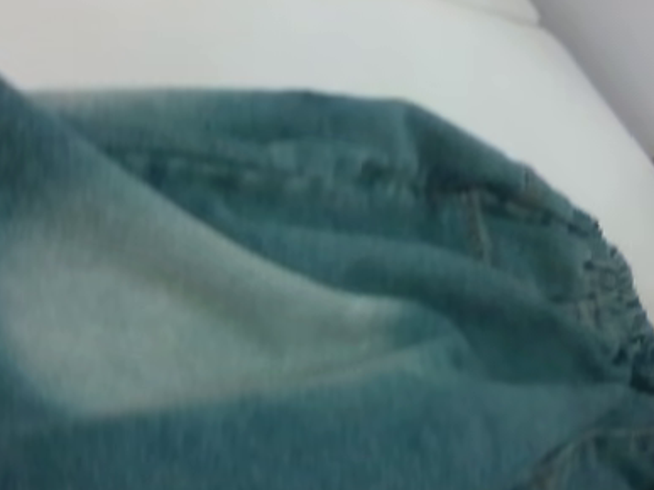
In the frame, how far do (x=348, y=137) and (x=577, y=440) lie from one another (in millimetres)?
159

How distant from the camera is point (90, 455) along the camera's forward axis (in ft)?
0.87

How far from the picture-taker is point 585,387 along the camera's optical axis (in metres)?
0.44

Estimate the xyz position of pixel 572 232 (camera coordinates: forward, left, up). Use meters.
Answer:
(0.552, -0.127, 0.006)

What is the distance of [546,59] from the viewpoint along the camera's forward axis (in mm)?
881

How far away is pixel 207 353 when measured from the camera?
0.34 metres

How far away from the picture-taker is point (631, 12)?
3.113 feet

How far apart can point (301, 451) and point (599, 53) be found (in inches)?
29.24

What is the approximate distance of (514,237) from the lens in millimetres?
529

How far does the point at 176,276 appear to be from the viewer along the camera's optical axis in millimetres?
330

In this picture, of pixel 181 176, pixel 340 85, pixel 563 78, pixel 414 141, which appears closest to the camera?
pixel 181 176

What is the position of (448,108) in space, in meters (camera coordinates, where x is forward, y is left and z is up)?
(0.655, -0.075, 0.084)

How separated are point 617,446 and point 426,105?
250 mm

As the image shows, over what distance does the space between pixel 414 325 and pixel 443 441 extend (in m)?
0.07

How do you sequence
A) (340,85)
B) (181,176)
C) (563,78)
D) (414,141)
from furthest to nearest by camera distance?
(563,78)
(340,85)
(414,141)
(181,176)

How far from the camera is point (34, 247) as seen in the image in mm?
303

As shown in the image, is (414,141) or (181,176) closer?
(181,176)

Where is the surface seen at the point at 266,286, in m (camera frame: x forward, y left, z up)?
(0.348, 0.021, -0.014)

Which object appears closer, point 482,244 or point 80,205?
point 80,205

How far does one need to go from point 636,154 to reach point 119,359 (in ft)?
2.17

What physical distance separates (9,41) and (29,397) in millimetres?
162

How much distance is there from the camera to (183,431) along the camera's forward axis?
11.31 inches
